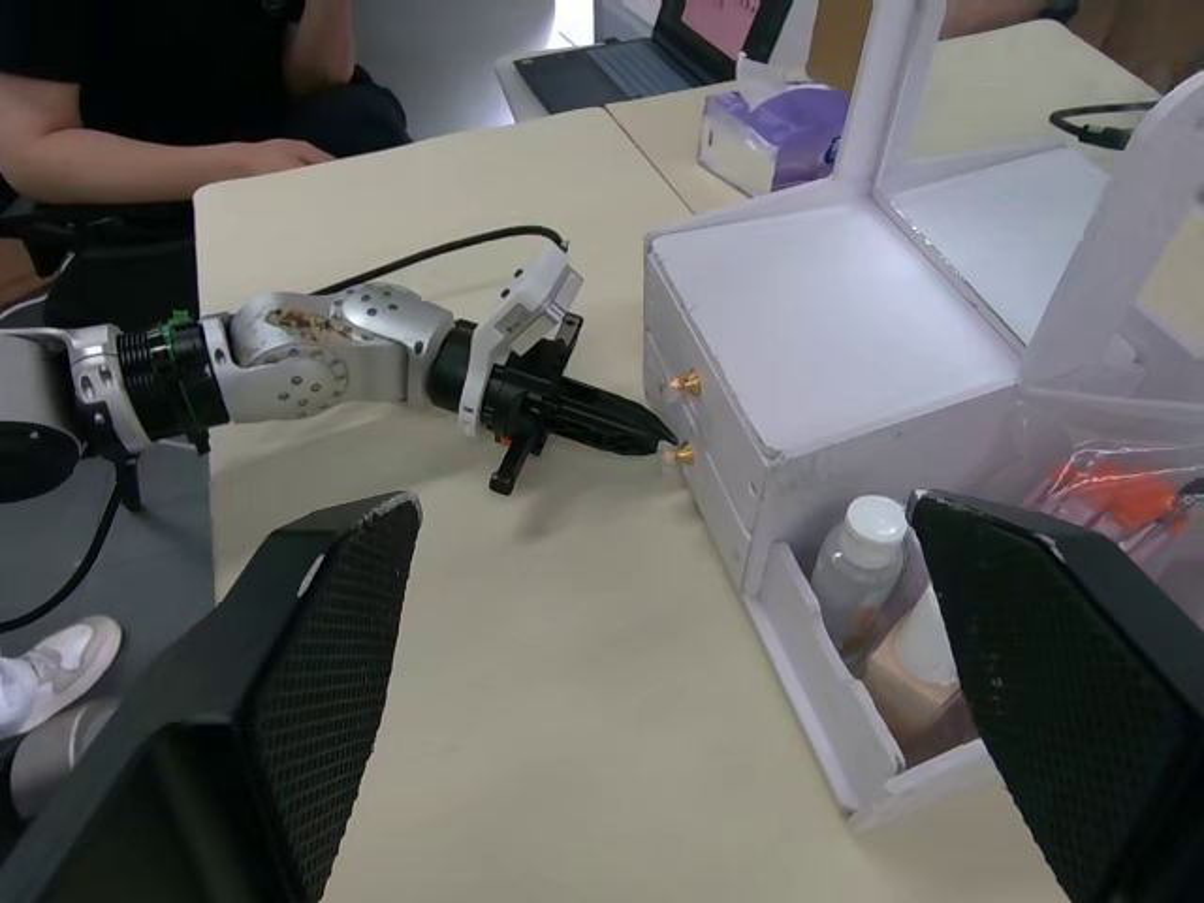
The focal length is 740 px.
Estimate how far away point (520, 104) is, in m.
1.125
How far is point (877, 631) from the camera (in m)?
0.313
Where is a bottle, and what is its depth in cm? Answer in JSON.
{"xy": [858, 565], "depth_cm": 28.9}
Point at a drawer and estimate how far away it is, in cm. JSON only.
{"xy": [725, 433], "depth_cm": 32.4}
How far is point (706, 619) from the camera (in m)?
0.371
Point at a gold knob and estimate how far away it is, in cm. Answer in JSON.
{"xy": [683, 384], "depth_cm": 35.4}
